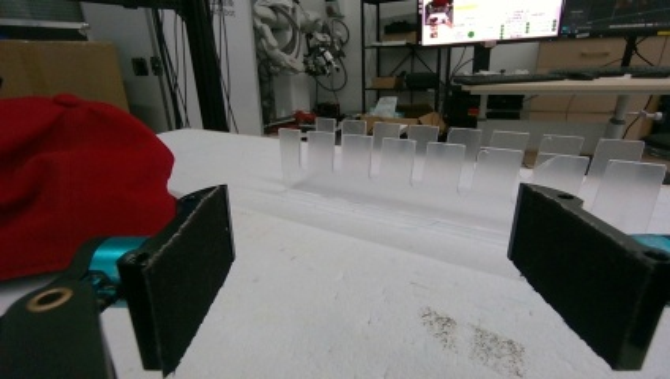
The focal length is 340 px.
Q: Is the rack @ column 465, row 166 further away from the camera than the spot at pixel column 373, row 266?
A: Yes.
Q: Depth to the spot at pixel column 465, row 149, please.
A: 26.6 centimeters from the camera.
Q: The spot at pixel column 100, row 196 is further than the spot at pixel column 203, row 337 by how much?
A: That's about 6.4 centimeters.
